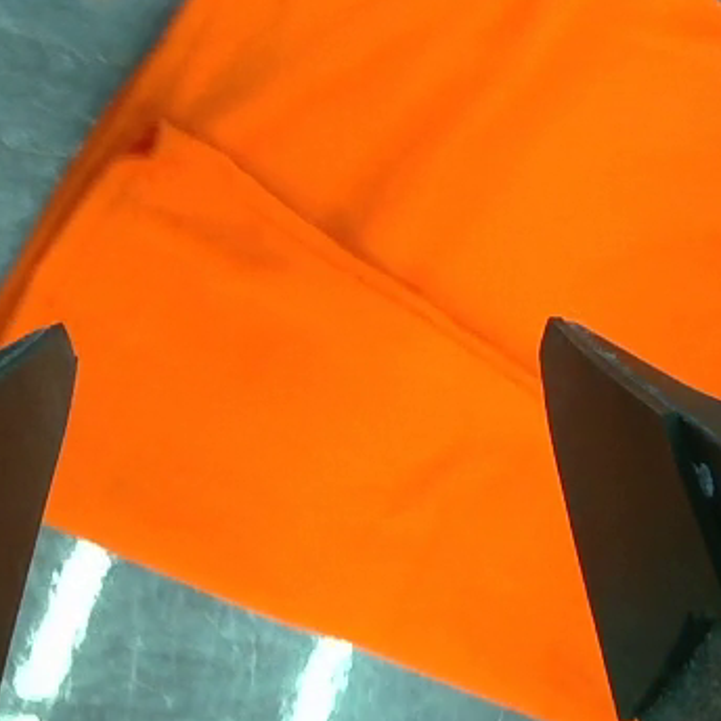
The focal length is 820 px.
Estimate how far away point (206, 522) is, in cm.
29.2
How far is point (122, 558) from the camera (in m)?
0.284
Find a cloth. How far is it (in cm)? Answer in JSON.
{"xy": [443, 110], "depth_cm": 31.2}
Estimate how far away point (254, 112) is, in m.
0.283
